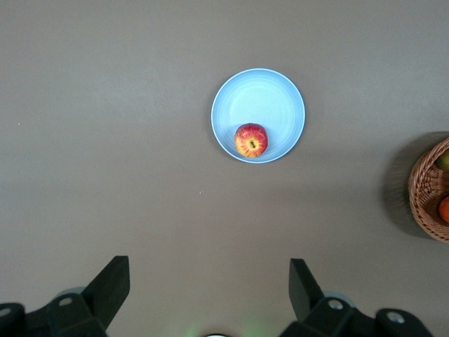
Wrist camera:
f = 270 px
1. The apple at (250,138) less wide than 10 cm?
Yes
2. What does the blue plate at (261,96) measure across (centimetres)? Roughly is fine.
20 cm
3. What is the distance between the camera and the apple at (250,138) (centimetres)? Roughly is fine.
55 cm
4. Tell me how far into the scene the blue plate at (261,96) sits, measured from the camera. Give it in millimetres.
588 mm
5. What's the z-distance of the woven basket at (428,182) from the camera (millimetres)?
596 mm
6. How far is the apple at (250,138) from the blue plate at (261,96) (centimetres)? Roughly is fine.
11 cm
